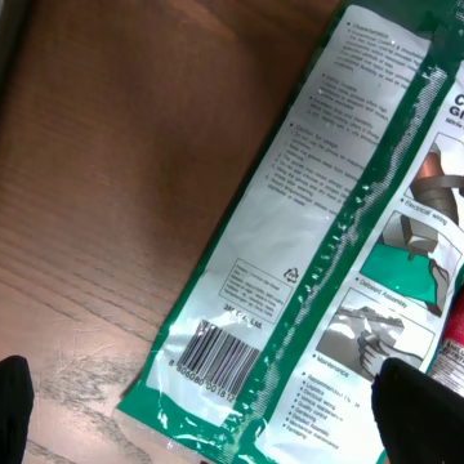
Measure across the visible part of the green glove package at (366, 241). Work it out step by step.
Physical span ≈ 12.8 cm
Edges: (248, 178), (456, 289)
Span in the image = √((456 − 248)² + (289 − 178)²) = 236 px
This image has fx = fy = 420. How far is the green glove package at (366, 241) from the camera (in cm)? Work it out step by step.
Distance from the camera = focal length × physical span ÷ span in the image = 420 × 12.8 ÷ 236 = 22.8 cm
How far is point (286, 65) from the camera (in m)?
0.243
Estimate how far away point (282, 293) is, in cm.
22.6
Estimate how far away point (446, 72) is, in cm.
22.7
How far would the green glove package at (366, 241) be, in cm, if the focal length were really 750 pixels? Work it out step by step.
Distance from the camera = focal length × physical span ÷ span in the image = 750 × 12.8 ÷ 236 = 40.7 cm
